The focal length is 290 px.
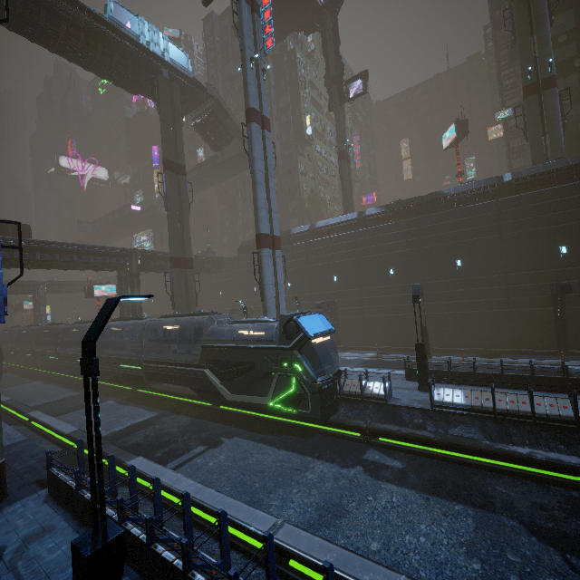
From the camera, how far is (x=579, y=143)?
1081 inches

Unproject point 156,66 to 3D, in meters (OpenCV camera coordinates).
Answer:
(-13.20, -22.06, 28.64)

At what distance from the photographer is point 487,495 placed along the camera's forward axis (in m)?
8.87

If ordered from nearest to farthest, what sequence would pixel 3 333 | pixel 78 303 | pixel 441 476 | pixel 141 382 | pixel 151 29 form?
pixel 441 476 → pixel 141 382 → pixel 151 29 → pixel 3 333 → pixel 78 303

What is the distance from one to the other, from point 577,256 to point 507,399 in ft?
53.1

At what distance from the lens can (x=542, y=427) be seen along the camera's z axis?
422 inches

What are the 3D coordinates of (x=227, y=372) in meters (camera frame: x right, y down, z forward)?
(-3.38, 4.52, 15.81)

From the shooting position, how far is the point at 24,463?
11.2 meters

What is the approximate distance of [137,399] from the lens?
22.0 m

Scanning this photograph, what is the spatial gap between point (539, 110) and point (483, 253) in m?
13.6

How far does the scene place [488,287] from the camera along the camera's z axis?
23.6m

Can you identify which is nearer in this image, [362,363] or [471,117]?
[362,363]

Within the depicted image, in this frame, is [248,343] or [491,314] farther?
[491,314]

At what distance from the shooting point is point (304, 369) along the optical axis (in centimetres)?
1303

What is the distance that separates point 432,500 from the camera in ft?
29.0

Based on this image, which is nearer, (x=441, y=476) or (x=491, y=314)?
(x=441, y=476)

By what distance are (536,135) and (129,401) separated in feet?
131

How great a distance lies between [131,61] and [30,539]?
116ft

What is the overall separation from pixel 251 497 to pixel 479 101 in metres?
95.0

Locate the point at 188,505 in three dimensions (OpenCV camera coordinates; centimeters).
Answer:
(-228, 485, 654)

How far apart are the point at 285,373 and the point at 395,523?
7150 millimetres

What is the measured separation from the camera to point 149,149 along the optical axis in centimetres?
7212

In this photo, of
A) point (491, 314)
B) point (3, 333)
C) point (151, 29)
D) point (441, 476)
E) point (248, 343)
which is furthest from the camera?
point (3, 333)
